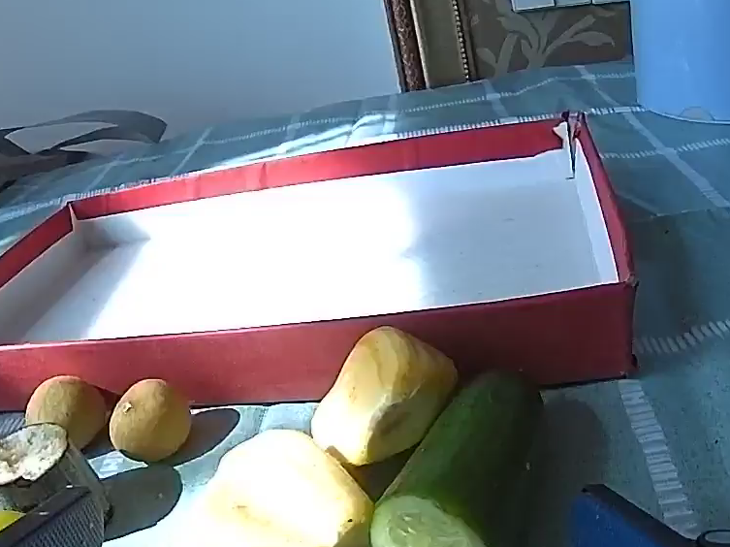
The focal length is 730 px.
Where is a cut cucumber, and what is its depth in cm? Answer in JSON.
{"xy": [443, 529], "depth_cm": 15.7}
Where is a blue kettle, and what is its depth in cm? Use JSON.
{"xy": [729, 20], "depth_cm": 40.8}
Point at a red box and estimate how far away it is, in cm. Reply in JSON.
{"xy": [228, 283], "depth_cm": 35.0}
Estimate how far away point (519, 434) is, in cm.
18.1
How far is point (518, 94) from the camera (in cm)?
58.4
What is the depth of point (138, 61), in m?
0.804
